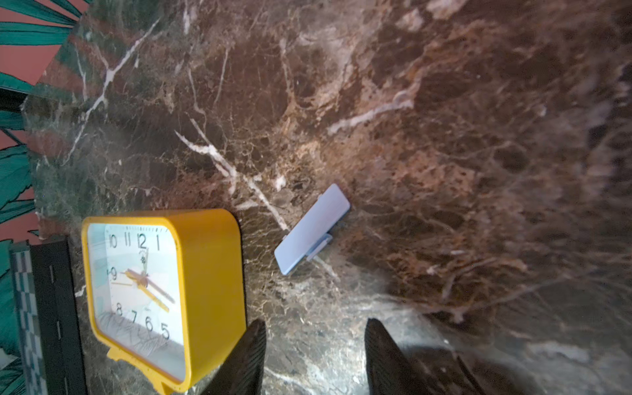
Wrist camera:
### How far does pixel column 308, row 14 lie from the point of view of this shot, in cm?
12.0 centimeters

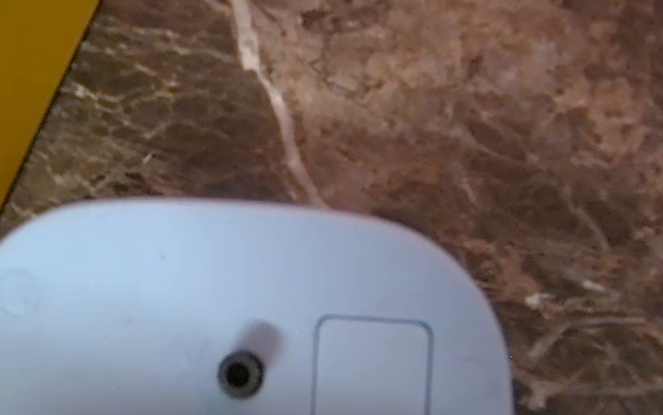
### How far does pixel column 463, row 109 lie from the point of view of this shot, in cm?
13.0 centimeters

